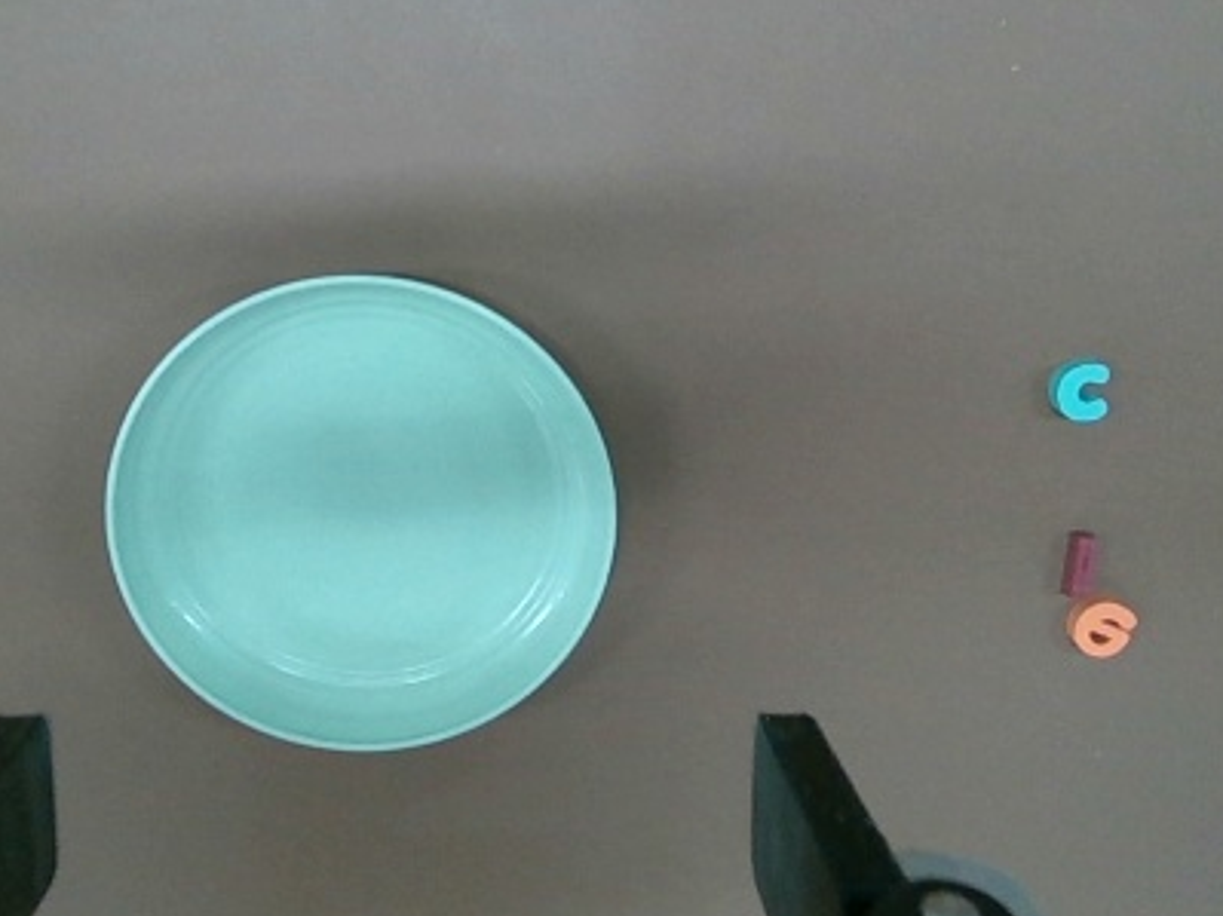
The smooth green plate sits 48.0 cm from the camera.
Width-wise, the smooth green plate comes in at 19.6 cm.
